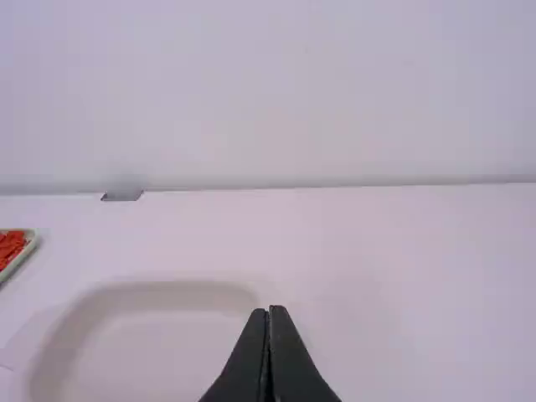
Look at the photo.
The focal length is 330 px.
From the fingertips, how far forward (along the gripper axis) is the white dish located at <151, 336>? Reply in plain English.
Depth-wise, along the approach, the white dish located at <151, 336> lies in front of the fingers by 0.156 meters.
